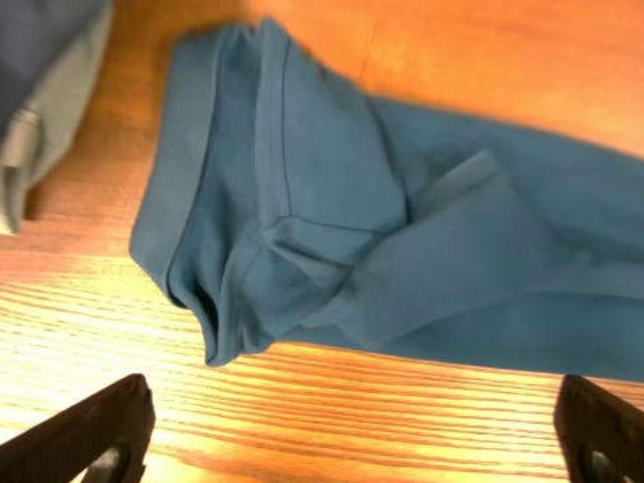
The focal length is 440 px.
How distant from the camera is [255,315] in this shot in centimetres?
32.0

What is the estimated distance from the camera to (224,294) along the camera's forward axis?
0.306m

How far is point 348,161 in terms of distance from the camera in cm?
30.3

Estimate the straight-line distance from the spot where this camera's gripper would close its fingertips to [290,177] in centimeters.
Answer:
22.2

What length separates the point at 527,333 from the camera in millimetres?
343

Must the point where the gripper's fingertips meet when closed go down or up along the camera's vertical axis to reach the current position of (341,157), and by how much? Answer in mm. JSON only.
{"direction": "up", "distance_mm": 92}

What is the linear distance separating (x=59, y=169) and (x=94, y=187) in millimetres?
24

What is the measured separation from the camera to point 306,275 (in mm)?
315

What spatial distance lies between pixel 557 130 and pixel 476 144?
0.064 metres

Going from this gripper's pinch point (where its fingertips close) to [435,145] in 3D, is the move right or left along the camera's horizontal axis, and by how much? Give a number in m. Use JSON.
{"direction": "right", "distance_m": 0.076}

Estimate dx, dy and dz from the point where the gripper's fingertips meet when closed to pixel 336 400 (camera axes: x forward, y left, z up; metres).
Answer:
(0.250, -0.005, -0.092)

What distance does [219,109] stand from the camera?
0.301 m

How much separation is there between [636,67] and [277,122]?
0.895 feet

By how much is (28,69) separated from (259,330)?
0.672 feet

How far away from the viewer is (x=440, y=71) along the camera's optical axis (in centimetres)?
30.3

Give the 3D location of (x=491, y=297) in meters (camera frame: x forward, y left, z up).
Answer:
(0.330, -0.133, -0.044)

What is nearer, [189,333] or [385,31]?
[385,31]

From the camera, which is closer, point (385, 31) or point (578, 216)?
point (385, 31)

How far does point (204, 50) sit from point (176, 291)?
16.3cm

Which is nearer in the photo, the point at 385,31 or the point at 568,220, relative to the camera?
the point at 385,31

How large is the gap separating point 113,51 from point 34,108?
0.197ft

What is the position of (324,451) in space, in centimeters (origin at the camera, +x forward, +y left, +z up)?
(35.3, -0.2, -17.1)

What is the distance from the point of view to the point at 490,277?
1.071 ft

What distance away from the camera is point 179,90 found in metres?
0.298

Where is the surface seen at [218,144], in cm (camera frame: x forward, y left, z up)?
(30.5, 7.1, 6.7)
